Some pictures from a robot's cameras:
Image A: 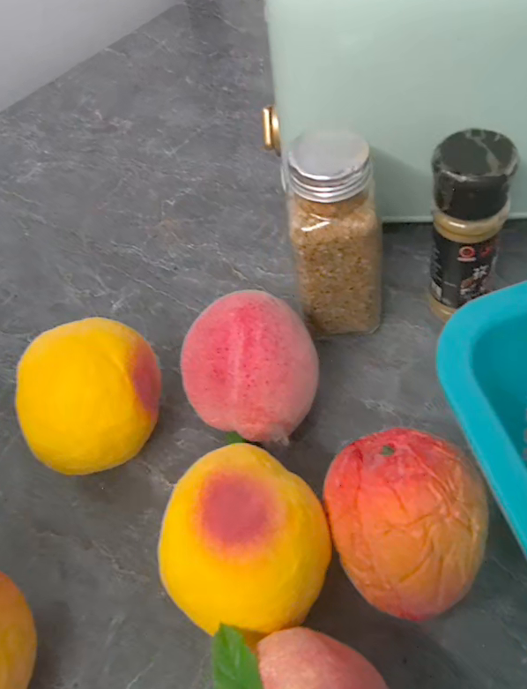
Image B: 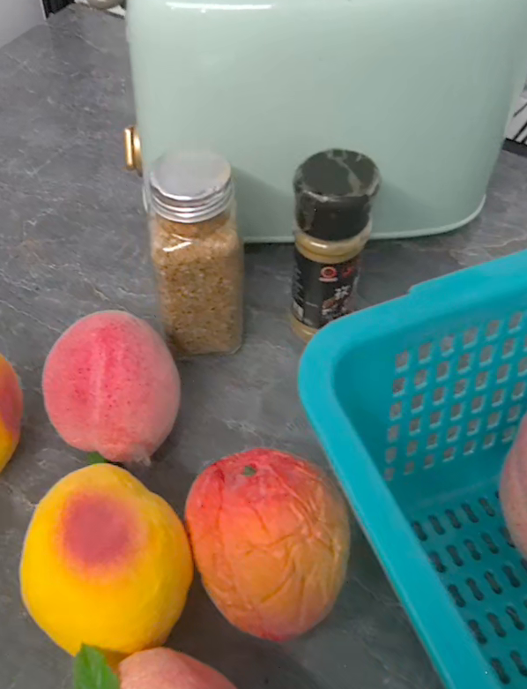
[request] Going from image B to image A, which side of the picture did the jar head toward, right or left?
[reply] Right
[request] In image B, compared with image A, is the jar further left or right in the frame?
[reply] Left
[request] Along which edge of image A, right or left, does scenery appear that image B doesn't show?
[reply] Left
